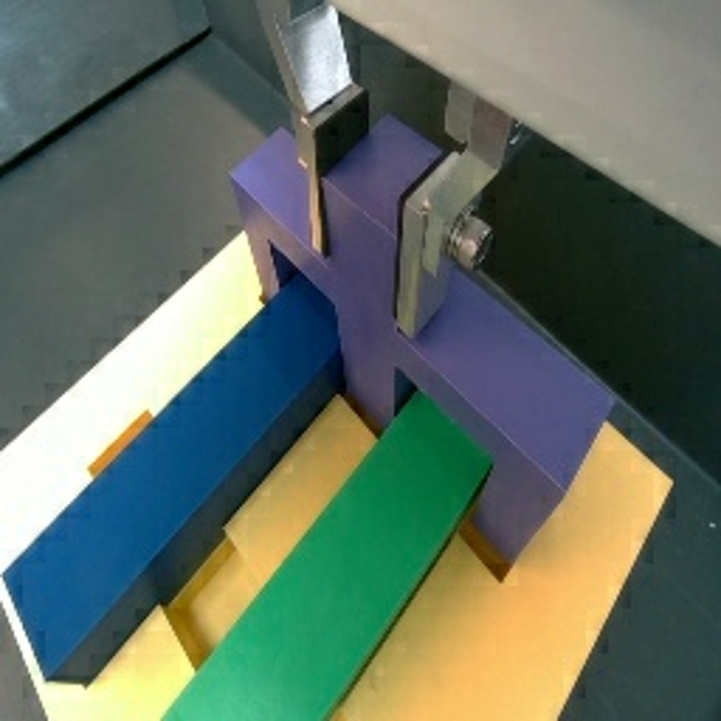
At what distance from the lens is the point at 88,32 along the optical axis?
1.260ft

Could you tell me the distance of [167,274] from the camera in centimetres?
31.6

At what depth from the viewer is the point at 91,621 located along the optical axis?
0.501 ft

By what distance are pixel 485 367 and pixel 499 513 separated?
0.051 meters

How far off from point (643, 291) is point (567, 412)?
0.138 m

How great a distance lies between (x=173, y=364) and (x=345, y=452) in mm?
96

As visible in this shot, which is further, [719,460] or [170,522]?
[719,460]

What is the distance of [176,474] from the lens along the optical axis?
17.3 centimetres

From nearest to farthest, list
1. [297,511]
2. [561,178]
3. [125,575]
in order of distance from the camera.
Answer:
1. [125,575]
2. [297,511]
3. [561,178]

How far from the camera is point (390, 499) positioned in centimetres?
16.6

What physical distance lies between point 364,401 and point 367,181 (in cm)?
9.4

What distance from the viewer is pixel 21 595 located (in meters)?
0.155

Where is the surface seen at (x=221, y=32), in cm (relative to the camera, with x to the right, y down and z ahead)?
(-12.8, -23.9, 42.4)

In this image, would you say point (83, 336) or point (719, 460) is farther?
point (83, 336)

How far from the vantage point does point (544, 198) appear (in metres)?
0.252

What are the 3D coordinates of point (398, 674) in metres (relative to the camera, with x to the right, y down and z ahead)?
(0.017, 0.090, 0.166)

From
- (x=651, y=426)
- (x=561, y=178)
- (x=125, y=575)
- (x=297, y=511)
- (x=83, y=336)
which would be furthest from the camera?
(x=83, y=336)

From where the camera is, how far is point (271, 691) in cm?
14.2

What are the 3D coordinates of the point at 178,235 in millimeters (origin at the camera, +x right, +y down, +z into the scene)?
(-131, -71, 330)

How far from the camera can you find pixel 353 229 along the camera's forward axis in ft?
0.466

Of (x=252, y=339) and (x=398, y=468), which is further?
(x=252, y=339)

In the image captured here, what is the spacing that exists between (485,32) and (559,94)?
0.014 metres
